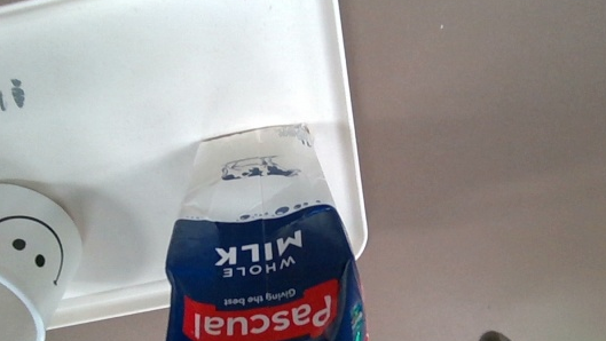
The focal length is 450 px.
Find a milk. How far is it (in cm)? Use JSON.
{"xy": [260, 294], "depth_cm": 14.2}
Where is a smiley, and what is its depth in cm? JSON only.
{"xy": [23, 245], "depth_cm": 25.3}
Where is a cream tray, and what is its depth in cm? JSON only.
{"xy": [154, 66], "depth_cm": 25.8}
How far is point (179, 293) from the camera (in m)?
0.14
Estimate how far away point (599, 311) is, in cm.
40.3
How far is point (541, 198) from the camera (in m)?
0.33
